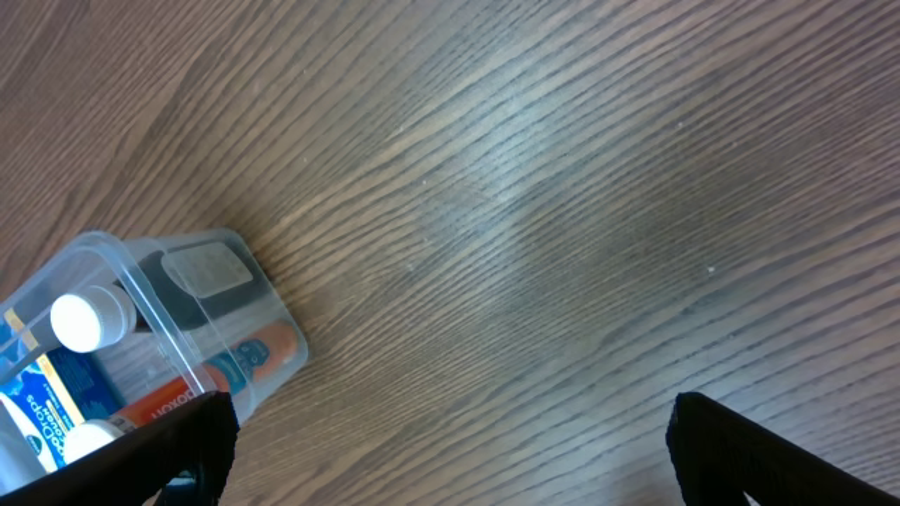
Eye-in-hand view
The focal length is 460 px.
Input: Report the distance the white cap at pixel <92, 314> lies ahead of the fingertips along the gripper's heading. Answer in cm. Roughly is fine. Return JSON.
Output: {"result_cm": 11}
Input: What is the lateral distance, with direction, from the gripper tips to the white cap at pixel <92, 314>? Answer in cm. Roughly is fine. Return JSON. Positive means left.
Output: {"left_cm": 16}
